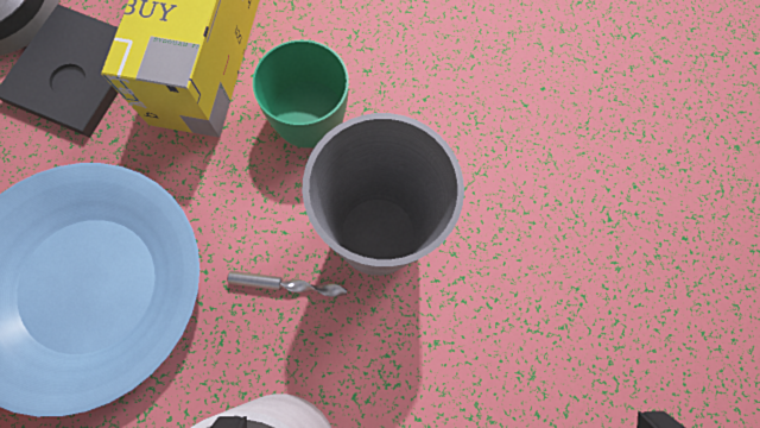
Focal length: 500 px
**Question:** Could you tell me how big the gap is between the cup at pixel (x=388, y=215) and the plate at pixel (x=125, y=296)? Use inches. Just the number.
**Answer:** 3.1

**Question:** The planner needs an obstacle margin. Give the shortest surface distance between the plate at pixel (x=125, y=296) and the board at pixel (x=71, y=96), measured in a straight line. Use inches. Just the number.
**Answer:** 1.1

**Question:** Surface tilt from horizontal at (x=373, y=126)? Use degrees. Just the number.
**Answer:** 83

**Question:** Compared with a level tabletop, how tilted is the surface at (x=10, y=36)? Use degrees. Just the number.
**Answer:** 90

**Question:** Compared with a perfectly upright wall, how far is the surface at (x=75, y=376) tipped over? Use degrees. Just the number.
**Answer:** 61

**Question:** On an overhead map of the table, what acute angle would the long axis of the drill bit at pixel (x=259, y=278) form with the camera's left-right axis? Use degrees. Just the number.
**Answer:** 7

